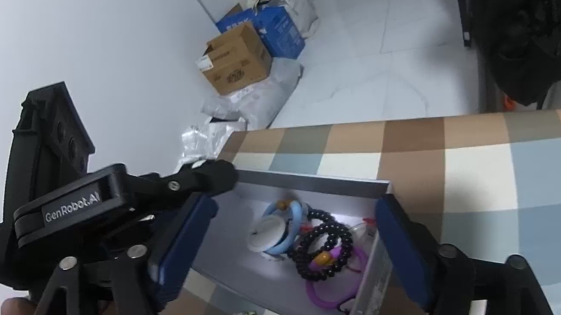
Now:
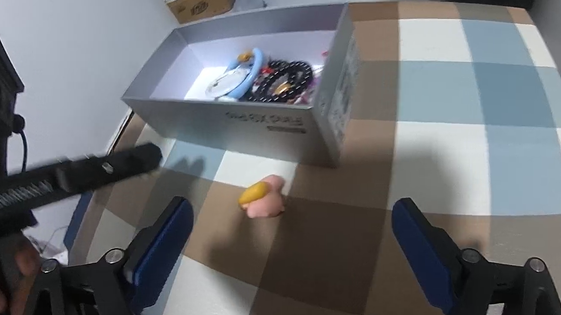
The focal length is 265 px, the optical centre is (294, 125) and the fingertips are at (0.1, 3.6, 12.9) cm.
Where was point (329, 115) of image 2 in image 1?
out of view
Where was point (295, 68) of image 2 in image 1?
[335, 231]
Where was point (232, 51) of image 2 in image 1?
[271, 195]
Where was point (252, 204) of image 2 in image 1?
out of view
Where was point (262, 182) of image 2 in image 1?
out of view
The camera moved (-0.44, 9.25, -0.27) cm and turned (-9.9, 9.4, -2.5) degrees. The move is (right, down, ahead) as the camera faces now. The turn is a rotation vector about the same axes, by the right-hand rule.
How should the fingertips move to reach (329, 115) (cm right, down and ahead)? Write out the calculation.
Match in image 1: out of view, so can't triangulate
Depth by eye ≈ 14.3 cm
Right of the camera = (x - centre x) × depth / focal length = (329 - 294) × 14.3 / 265 = 1.9 cm
Down from the camera = (y - centre y) × depth / focal length = (115 - 125) × 14.3 / 265 = -0.5 cm
Offset = (right, down, depth) - fingertips = (1.9, -0.5, 14.3) - (0.1, 3.6, 12.9) = (1.8, -4.1, 1.4) cm
Between the fingers? no
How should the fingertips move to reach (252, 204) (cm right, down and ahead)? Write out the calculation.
Match in image 1: out of view, so can't triangulate
Depth by eye ≈ 14.5 cm
Right of the camera ≈ -2.3 cm
Down from the camera ≈ 4.5 cm
Offset = (right, down, depth) - fingertips = (-2.3, 4.5, 14.5) - (0.1, 3.6, 12.9) = (-2.4, 0.9, 1.6) cm
Between the fingers? maybe
